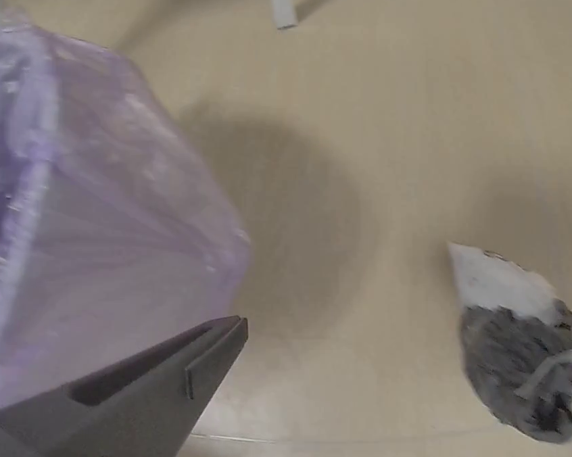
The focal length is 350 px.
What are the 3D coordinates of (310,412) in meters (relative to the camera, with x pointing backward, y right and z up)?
(-0.315, 0.014, -0.167)

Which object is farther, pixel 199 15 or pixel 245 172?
pixel 199 15

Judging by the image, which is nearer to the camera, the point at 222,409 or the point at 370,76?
the point at 222,409

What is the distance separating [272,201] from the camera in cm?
37.8

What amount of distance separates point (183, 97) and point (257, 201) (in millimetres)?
181

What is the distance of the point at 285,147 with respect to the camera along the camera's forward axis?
0.393 m

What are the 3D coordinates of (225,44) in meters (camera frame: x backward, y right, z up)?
(-0.458, -0.096, 0.247)

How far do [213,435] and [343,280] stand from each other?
193 millimetres

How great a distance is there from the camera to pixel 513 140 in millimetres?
339

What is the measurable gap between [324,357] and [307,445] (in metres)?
0.082

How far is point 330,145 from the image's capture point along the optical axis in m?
0.383

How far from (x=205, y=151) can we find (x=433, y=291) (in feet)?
0.952

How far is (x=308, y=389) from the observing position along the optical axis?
32.1cm

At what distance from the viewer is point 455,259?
0.303m

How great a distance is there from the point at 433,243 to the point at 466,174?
8.9 centimetres

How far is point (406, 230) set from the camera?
0.340 meters

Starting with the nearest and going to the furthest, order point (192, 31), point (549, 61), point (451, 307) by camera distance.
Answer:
1. point (451, 307)
2. point (549, 61)
3. point (192, 31)

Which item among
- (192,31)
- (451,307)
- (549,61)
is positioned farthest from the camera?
(192,31)

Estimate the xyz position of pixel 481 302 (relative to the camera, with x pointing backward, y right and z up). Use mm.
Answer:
(-258, 153, -67)

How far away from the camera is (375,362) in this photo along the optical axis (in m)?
0.315

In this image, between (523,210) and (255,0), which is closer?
(523,210)

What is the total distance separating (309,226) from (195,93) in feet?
0.760

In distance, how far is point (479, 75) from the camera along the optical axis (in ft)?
1.220
